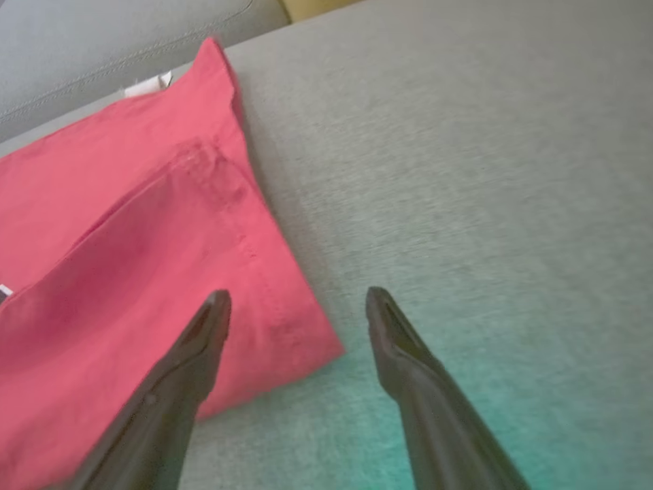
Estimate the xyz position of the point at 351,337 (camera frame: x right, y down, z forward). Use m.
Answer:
(0.009, 0.033, 0.120)

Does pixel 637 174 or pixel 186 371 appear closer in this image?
pixel 186 371

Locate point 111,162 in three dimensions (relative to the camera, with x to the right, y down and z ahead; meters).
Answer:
(-0.126, -0.049, 0.189)

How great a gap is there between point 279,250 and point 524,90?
15.4 centimetres

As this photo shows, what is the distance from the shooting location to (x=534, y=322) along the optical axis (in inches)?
4.63

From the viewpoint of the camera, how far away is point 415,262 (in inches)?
5.26

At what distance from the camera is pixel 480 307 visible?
0.122 meters

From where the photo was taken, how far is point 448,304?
123 millimetres

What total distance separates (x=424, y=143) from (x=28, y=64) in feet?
1.739

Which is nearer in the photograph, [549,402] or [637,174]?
[549,402]

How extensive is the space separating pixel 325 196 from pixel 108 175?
0.126 m

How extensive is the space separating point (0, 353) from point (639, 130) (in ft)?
0.929

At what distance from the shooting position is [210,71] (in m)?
0.208

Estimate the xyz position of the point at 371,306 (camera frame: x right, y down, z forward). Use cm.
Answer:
(1.3, 1.8, 9.9)

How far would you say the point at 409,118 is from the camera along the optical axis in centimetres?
18.0

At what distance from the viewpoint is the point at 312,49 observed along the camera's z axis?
0.792 feet

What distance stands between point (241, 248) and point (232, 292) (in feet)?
0.055

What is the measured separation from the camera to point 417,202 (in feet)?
0.489

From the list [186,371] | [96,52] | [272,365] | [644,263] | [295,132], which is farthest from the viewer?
[96,52]

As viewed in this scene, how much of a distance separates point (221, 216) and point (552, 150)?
5.68 inches

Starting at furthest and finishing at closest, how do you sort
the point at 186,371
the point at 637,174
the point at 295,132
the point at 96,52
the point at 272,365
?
the point at 96,52 > the point at 295,132 > the point at 637,174 > the point at 272,365 > the point at 186,371

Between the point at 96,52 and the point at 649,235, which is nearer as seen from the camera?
the point at 649,235

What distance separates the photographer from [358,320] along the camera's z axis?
12.3 centimetres
